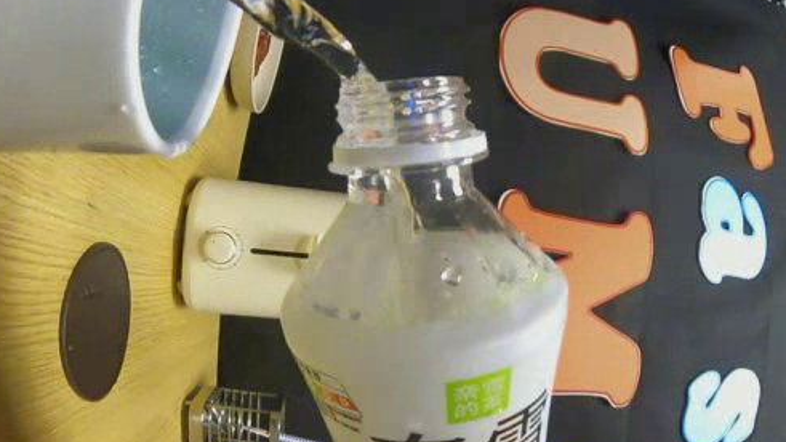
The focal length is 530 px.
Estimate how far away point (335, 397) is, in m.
0.09
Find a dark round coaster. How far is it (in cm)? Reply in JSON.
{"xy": [96, 319], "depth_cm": 23.9}
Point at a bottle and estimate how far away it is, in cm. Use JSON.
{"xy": [441, 378], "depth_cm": 8.2}
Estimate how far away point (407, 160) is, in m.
0.09
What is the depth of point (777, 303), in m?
1.10
